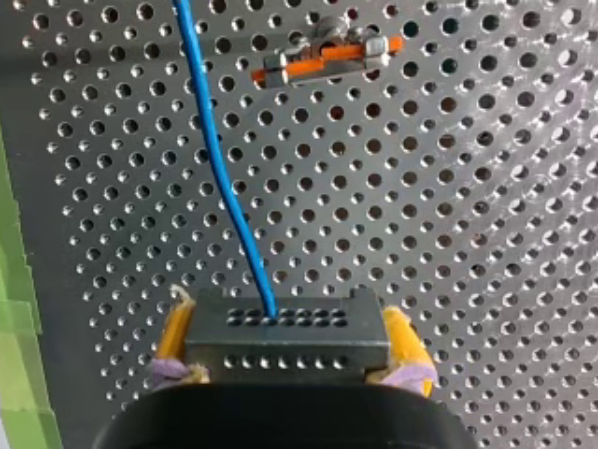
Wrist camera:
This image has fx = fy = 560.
Query: I want to know how far the spot at (79, 375) is from the camera. Answer in centimetres.
Result: About 39.5 centimetres.
Query: distance from camera to the spot at (434, 197), in centimetres?
Result: About 33.0 centimetres.
Query: Q: distance between the spot at (546, 358) and the spot at (79, 375), in centimetres?
Result: About 31.6 centimetres.
Query: What is the distance between the camera and the spot at (546, 358), in centimetres?
Result: About 36.1 centimetres.
Query: Of the two, the spot at (283, 116) and the spot at (484, 378), which one is farther back?
Result: The spot at (484, 378).
